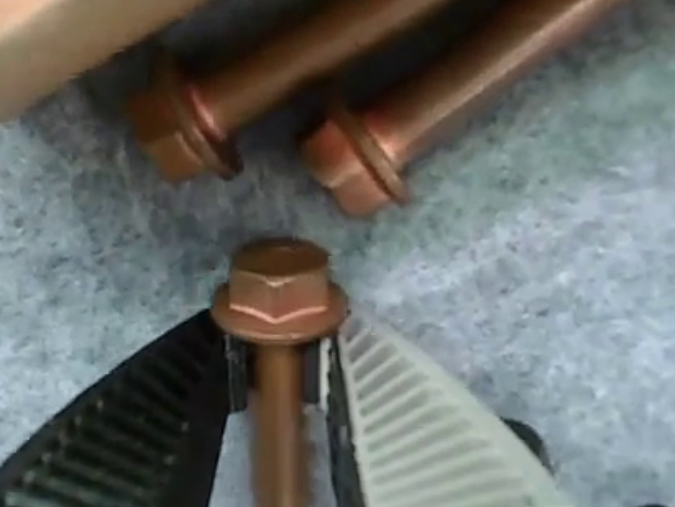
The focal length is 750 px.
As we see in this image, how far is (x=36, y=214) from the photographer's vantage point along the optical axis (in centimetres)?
11.2

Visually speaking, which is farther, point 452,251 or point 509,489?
point 452,251

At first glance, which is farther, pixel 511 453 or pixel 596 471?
pixel 596 471

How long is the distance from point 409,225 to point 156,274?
41 millimetres

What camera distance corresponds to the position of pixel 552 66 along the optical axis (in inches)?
4.35

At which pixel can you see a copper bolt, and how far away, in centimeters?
[280, 294], 10.2 centimeters

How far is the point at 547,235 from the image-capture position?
0.12 metres

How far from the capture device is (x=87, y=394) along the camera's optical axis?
0.10 meters

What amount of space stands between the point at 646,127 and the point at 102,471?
0.09 meters

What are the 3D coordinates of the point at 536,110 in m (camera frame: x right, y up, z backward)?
(0.030, 0.021, -0.113)

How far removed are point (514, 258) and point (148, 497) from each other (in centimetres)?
6.8

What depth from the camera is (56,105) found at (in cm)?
10.7

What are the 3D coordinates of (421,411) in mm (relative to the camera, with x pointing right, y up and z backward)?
(10, -19, -95)

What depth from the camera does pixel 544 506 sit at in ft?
0.27

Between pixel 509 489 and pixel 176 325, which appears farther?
pixel 176 325

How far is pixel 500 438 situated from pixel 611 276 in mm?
44

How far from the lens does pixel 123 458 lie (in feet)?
0.28

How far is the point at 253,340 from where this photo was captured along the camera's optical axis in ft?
0.34
